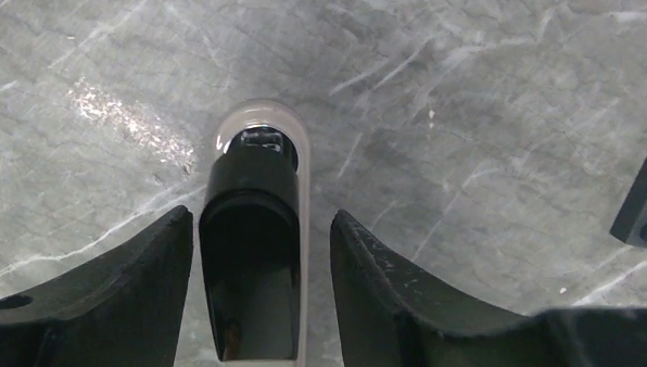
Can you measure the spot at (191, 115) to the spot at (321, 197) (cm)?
6.1
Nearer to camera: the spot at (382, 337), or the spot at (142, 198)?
spot at (382, 337)
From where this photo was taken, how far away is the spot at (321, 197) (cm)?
19.1
